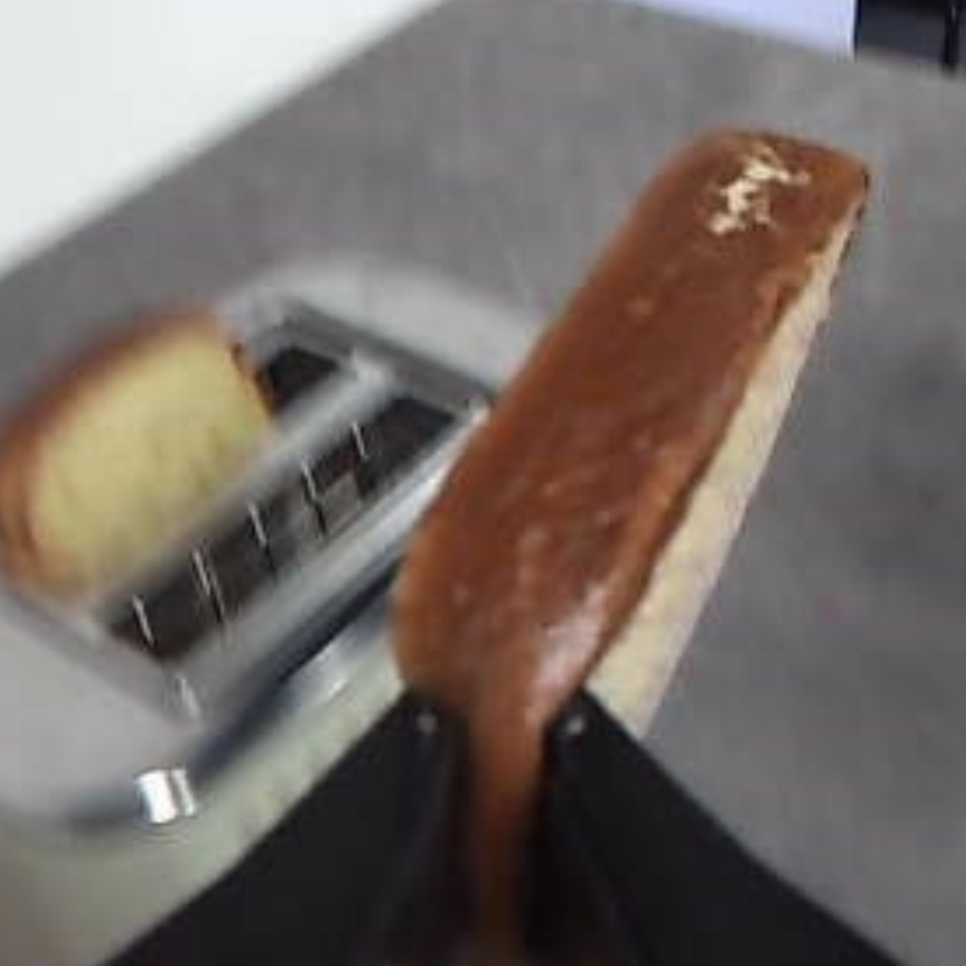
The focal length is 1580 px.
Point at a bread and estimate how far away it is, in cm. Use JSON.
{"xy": [124, 449], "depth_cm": 50.0}
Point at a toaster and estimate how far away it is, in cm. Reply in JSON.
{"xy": [85, 757], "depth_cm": 43.1}
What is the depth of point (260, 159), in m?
1.04
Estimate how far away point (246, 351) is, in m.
0.57
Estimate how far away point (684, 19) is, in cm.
115.1
